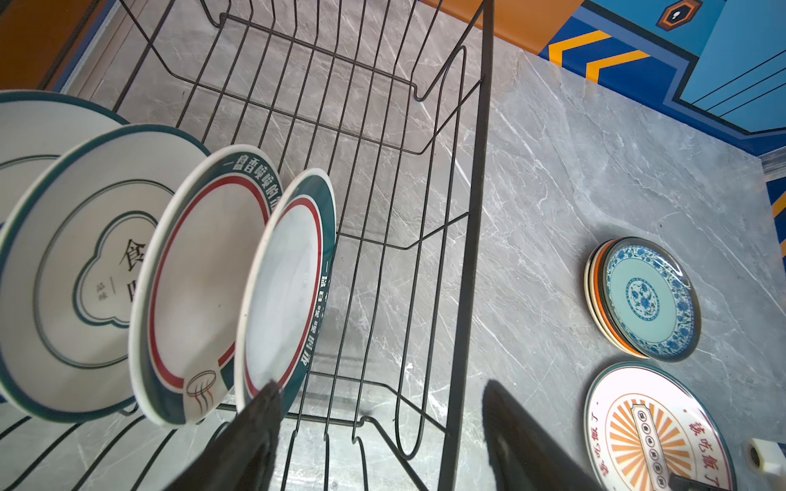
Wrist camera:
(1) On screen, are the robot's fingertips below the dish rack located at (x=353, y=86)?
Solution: Yes
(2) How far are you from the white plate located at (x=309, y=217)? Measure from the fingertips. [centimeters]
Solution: 17.1 centimeters
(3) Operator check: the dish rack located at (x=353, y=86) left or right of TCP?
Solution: Left
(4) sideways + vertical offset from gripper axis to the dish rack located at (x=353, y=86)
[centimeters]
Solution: Left 3.4 centimeters; up 9.6 centimeters
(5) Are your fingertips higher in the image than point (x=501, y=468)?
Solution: Yes
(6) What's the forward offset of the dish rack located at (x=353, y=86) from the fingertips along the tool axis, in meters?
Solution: 0.356 meters
